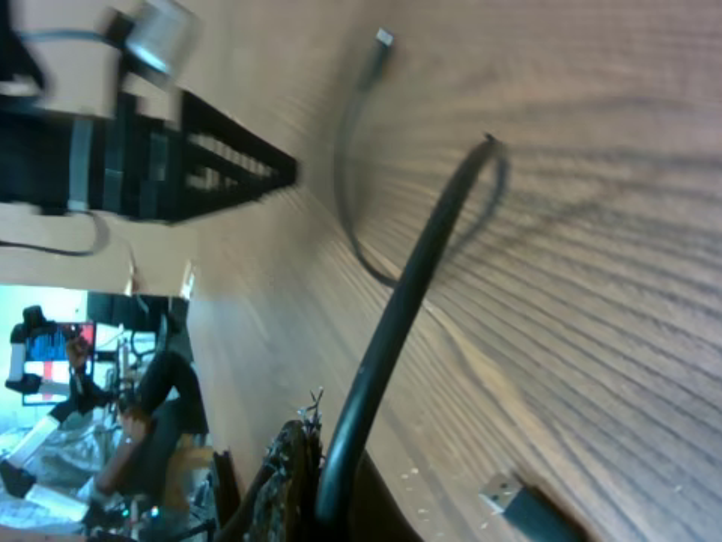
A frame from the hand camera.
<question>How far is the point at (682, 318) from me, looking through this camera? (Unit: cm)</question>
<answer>approx. 15.6 centimeters</answer>
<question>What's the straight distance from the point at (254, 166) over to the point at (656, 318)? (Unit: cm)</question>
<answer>approx. 20.7 centimeters</answer>
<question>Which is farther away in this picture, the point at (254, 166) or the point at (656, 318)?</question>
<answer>the point at (254, 166)</answer>
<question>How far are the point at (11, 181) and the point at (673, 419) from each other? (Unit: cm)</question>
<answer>approx. 31.2 centimeters</answer>
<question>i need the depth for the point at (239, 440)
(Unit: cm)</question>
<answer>approx. 54.6 centimeters</answer>
